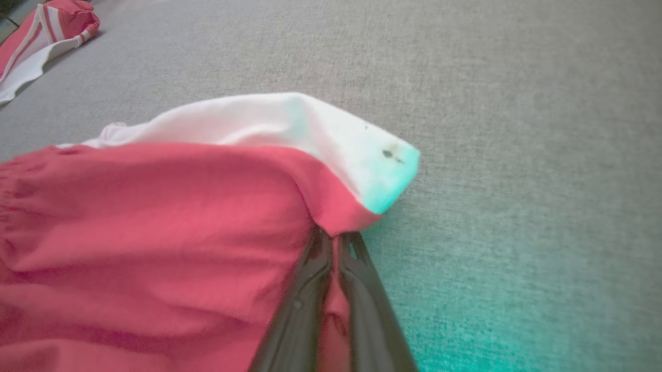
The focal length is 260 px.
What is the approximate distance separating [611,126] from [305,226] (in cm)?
13.4

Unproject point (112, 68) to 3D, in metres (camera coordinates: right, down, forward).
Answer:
(-0.189, -0.120, 0.211)

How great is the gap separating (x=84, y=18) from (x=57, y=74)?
0.07 meters

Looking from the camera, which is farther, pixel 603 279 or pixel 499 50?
pixel 499 50

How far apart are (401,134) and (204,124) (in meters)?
0.08

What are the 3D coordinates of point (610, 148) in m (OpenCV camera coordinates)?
(0.113, -0.024, 0.097)

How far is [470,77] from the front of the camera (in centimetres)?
12.4

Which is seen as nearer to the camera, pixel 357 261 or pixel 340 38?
pixel 357 261

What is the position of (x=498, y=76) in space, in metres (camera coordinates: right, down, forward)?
(0.082, -0.063, 0.121)

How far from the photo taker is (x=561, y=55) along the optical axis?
0.12m

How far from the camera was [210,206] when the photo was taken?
0.299ft

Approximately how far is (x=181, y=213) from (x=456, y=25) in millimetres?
174

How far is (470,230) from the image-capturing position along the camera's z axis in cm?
9.6

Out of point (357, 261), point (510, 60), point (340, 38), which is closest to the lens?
point (357, 261)

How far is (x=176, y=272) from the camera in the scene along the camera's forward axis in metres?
0.09

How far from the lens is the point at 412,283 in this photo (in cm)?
9.3

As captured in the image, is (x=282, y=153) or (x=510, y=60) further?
(x=510, y=60)

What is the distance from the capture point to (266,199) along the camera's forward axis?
0.301 ft

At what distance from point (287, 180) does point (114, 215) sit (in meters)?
0.07

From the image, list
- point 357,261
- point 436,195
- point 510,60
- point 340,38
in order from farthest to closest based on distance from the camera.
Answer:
point 340,38 > point 510,60 > point 436,195 > point 357,261

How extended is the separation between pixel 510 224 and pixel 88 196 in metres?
0.16

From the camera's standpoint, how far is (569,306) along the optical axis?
81 mm

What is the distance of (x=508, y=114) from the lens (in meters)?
0.11
